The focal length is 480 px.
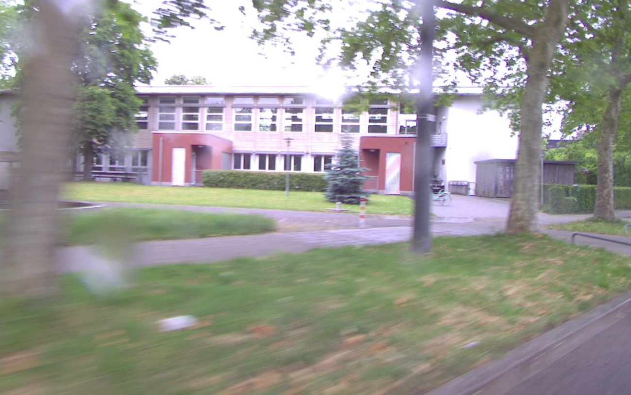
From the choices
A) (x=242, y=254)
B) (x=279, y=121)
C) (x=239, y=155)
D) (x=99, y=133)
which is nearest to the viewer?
(x=242, y=254)

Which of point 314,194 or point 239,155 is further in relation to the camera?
point 239,155

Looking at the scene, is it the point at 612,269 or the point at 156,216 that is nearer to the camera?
the point at 612,269

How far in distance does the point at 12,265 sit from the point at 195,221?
507cm

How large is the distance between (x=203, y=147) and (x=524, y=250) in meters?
29.6

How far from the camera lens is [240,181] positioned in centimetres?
3237

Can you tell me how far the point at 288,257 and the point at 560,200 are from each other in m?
23.2

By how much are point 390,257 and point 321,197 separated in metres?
18.3

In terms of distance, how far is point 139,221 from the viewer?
10508mm

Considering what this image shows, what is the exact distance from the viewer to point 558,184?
2717 centimetres

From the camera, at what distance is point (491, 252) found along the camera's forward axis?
992cm

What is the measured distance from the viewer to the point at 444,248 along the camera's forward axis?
10.4 m

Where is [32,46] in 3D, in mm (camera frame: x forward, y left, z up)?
(3539, 2216, 1138)

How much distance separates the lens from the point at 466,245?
10535 millimetres

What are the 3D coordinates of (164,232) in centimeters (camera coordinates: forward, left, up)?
(1000, 323, -71)

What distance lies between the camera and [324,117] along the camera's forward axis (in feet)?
170

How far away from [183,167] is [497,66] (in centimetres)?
2302

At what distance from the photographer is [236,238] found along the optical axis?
1034 cm

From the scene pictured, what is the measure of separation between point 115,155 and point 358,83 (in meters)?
29.0

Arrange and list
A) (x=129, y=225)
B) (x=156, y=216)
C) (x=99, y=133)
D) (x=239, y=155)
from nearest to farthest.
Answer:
(x=129, y=225), (x=156, y=216), (x=99, y=133), (x=239, y=155)

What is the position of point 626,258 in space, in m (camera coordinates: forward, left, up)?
(10.06, -5.92, -1.12)

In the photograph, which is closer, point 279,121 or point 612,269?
point 612,269

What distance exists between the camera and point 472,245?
10689mm
